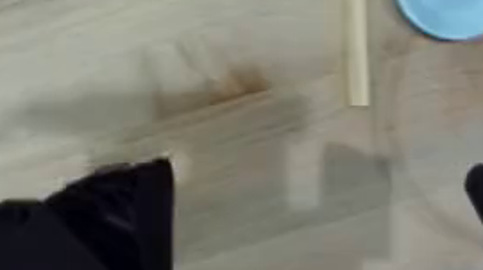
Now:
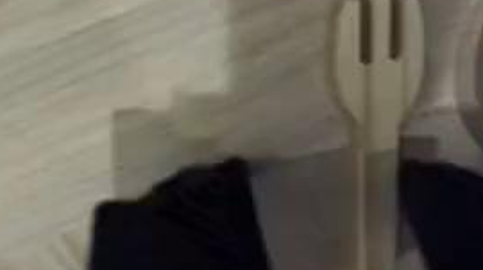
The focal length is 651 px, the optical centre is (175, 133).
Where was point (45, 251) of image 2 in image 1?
[177, 46]
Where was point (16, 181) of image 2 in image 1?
[170, 5]
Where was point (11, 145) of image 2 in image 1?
out of view
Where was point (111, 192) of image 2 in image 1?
[216, 17]
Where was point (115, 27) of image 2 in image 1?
out of view
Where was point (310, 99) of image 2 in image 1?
out of view
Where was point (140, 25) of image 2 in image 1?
out of view
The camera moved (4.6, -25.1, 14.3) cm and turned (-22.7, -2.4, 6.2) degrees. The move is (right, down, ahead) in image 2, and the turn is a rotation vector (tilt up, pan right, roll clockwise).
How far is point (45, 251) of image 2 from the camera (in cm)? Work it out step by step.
In image 1: (177, 46)
Lens distortion: small
With the camera's turn undone = (177, 46) rotated by (22.7, 2.4, -6.2) degrees = (181, -249)
Disparity in y = -249 - 251 = -500 px
Pixels from centre = -249 - 133 = -382 px
Depth = (focal length · move down - pixels from centre · move ahead) / disparity = (651 · (-25.1) - (-382) · 14.3) / (-500) = (-16340.1 - (-5462.6)) / (-500) = -10877.5 / (-500) = 21.8 cm
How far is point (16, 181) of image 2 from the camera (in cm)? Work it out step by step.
In image 1: (170, 5)
Lens distortion: small
With the camera's turn undone = (170, 5) rotated by (22.7, 2.4, -6.2) degrees = (167, -303)
Disparity in y = -303 - 181 = -484 px
Pixels from centre = -303 - 133 = -436 px
Depth = (focal length · move down - pixels from centre · move ahead) / disparity = (651 · (-25.1) - (-436) · 14.3) / (-484) = (-16340.1 - (-6234.8)) / (-484) = -10105.3 / (-484) = 20.9 cm
